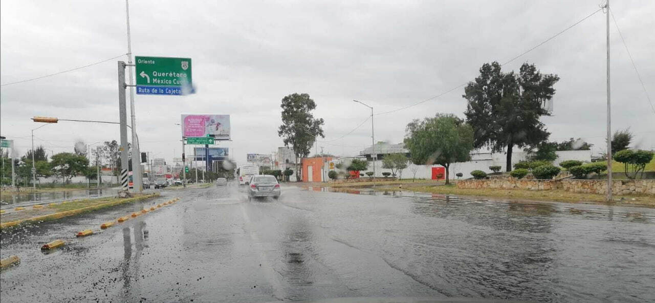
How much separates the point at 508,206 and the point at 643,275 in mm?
12429

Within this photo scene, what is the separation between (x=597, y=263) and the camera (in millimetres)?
6668

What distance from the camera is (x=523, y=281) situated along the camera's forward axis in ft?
18.8

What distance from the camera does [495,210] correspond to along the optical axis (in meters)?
15.6

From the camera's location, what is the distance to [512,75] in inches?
2063

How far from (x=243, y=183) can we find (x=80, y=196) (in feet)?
68.8

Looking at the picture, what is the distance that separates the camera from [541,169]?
26312 mm

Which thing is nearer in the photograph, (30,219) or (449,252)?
(449,252)

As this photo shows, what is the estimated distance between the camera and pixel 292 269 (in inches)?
253

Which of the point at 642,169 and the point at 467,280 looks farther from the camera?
the point at 642,169

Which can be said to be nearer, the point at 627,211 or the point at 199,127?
the point at 627,211

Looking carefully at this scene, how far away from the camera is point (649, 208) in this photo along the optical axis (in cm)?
1652

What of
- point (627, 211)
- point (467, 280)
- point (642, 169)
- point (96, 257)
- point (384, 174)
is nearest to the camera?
point (467, 280)

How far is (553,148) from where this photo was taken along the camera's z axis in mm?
56688

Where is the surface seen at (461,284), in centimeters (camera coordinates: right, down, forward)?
(185, 183, 561)

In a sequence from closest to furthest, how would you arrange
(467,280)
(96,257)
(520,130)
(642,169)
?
1. (467,280)
2. (96,257)
3. (642,169)
4. (520,130)

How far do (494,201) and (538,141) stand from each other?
115 feet

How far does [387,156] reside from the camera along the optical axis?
182ft

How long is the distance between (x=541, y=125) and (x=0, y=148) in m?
55.1

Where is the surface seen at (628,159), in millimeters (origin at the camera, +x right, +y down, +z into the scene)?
(16395, 433, 22203)

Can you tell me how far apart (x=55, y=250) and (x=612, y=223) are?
13.5 meters

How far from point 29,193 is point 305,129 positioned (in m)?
40.6

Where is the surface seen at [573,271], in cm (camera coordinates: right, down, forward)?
(375, 183, 620)
